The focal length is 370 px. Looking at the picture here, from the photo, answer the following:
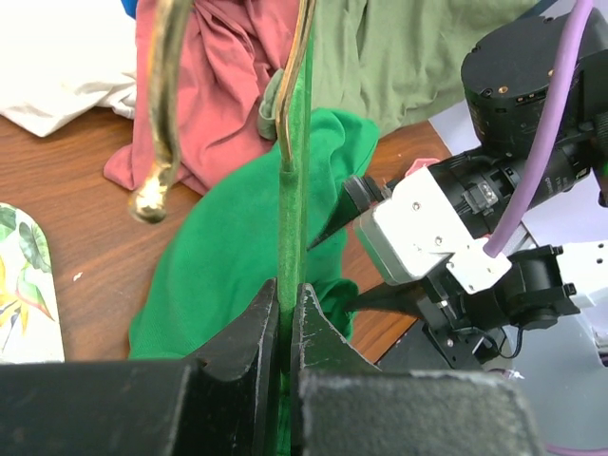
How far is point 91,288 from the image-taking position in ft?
1.005

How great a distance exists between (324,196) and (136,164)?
0.191m

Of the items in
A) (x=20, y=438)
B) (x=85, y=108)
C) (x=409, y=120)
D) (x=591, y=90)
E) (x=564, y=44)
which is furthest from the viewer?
(x=409, y=120)

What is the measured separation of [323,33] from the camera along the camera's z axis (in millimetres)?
466

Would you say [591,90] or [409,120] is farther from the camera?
[409,120]

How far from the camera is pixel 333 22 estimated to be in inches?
18.99

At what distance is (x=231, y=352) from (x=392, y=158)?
564 millimetres

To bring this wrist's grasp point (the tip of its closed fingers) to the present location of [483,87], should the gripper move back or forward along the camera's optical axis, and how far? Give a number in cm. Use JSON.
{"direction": "forward", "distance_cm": 3.9}

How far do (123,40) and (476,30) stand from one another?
0.463m

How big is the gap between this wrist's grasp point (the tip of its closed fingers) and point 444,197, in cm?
9.4

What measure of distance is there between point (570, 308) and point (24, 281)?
0.525 meters

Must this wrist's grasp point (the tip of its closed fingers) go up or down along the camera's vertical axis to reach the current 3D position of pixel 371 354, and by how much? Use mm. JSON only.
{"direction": "down", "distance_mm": 118}

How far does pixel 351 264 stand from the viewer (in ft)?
1.525

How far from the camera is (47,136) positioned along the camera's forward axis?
33.7cm

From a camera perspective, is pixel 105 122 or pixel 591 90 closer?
pixel 591 90

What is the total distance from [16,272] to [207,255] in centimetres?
14.3

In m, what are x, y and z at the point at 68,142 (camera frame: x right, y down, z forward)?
(-0.227, -0.083, 0.345)

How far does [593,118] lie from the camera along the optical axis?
201mm

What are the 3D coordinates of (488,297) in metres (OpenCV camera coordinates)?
(0.232, 0.087, 0.479)

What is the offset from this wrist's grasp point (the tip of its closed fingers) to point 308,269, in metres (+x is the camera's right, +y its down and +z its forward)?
(0.006, 0.015, 0.238)

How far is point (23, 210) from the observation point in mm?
303

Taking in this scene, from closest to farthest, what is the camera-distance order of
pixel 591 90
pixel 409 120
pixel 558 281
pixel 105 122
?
pixel 591 90 < pixel 105 122 < pixel 558 281 < pixel 409 120

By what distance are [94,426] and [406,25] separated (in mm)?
626

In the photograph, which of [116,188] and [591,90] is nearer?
[591,90]

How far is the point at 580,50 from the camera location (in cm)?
17.2

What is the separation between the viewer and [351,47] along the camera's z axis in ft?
1.622

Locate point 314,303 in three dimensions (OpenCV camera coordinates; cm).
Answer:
(0.2, 2.3, 11.9)
